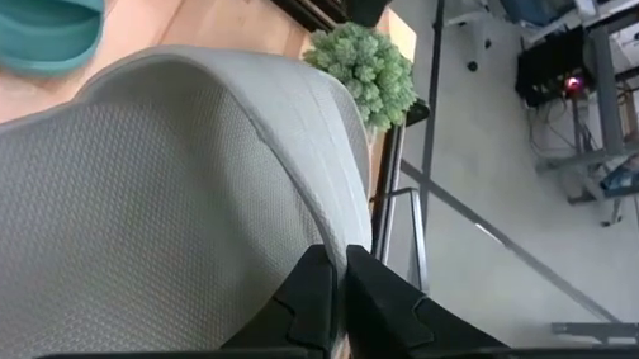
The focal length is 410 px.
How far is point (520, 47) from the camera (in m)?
3.65
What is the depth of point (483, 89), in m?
2.97
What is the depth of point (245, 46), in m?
0.52
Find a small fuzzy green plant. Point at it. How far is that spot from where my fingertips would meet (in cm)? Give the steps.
Where the fingertips would meet: pixel (345, 262), depth ≈ 10.9 cm
Small fuzzy green plant: pixel (354, 53), depth ≈ 45.7 cm
Forward = object depth − fingertip depth = 45.7 − 10.9 = 34.8 cm
Right of the fingertips ≈ 4.4 cm
Down from the fingertips ≈ -17.1 cm
Distance = √(forward² + right² + down²) = √(34.8² + 4.4² + (-17.1)²) = 39.0 cm
